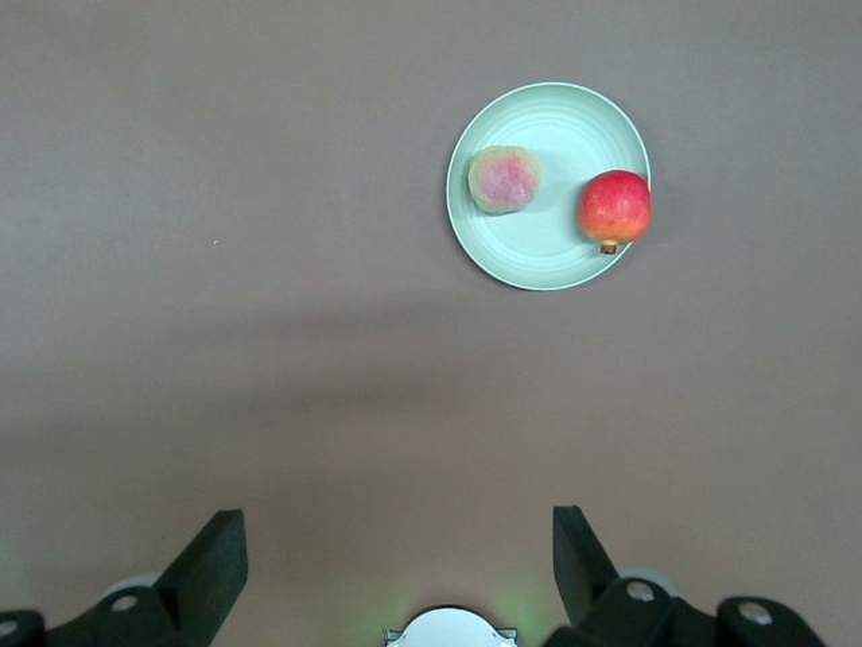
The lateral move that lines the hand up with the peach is 88 mm right.
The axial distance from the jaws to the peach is 395 mm.
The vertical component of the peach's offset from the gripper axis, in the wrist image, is 165 mm up.
